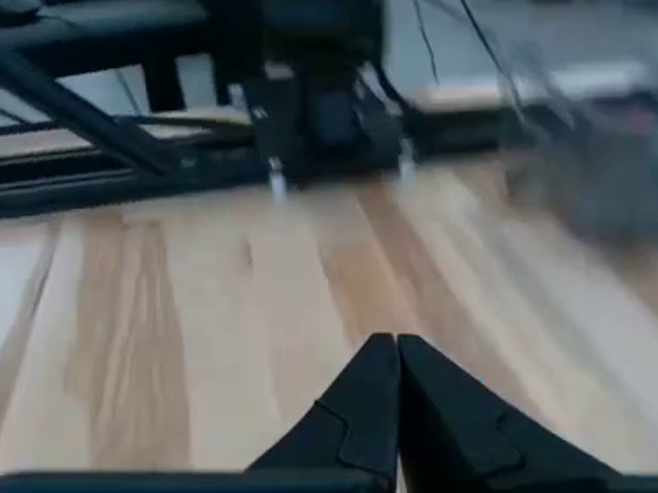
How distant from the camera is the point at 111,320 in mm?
341

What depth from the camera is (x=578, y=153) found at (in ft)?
1.159

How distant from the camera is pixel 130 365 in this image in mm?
309

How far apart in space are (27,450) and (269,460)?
10.06 inches

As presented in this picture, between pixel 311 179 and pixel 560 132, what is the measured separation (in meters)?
0.193

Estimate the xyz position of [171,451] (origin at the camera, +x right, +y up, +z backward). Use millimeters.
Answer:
(-73, -95, -262)

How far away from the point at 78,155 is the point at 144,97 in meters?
0.281

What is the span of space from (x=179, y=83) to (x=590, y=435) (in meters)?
0.655

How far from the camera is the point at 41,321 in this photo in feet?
1.122

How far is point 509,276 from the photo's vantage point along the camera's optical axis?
35.8 centimetres

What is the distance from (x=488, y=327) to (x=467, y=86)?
0.359 m

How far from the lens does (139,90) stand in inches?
28.81

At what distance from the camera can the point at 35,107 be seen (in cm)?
40.3

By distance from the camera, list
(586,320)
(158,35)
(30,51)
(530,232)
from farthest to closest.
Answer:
(158,35), (30,51), (530,232), (586,320)

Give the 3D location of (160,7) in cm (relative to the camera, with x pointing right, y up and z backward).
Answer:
(-20.3, 28.8, -70.1)

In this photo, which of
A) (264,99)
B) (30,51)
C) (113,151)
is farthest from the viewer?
(30,51)

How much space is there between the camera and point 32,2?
0.659 meters

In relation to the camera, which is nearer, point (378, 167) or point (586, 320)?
point (586, 320)

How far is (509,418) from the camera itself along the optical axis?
0.068m

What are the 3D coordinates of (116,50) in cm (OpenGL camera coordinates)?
(-25.1, 23.2, -68.6)

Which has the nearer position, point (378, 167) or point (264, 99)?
point (378, 167)

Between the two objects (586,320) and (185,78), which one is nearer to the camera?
(586,320)

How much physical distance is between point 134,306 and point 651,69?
582mm
